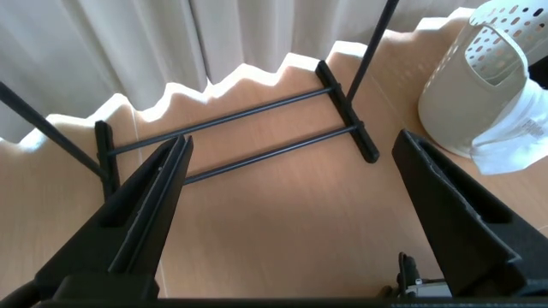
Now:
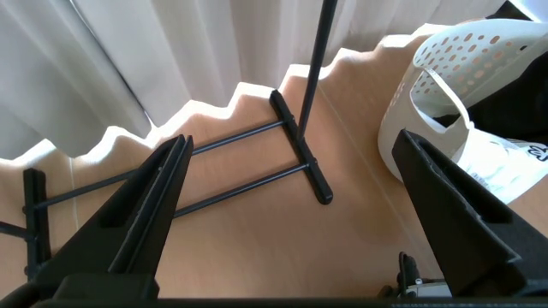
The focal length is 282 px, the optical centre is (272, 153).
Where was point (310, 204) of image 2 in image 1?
[356, 163]
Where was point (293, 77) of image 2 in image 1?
[336, 53]
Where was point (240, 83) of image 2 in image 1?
[288, 53]
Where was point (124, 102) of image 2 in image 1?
[194, 58]
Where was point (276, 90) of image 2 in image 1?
[323, 61]
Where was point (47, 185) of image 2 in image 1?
[114, 137]
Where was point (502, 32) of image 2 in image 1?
[546, 6]
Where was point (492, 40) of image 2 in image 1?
[536, 14]
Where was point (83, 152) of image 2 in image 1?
[149, 106]
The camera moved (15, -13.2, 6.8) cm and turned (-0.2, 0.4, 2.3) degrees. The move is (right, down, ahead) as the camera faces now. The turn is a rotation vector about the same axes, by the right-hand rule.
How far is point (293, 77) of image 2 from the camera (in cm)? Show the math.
Same point in image 1: (336, 53)
Lens distortion: small
With the camera's turn undone = (336, 53) rotated by (0.2, -0.4, -2.3) degrees = (330, 50)
Shift in x = 330 - 293 = 37 px
Pixels from centre = 330 - 272 = 58 px
Depth = (focal length * move right - pixels from centre * move ahead) / shift = (282 * 15 - 58 * 6.8) / 37 = (4230 - 394.4) / 37 = 3835.6 / 37 = 103.7 cm
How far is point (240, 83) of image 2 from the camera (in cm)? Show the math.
Same point in image 1: (288, 53)
Lens distortion: small
With the camera's turn undone = (288, 53) rotated by (0.2, -0.4, -2.3) degrees = (282, 51)
Shift in x = 282 - 240 = 42 px
Pixels from centre = 282 - 272 = 10 px
Depth = (focal length * move right - pixels from centre * move ahead) / shift = (282 * 15 - 10 * 6.8) / 42 = (4230 - 68) / 42 = 4162 / 42 = 99.1 cm
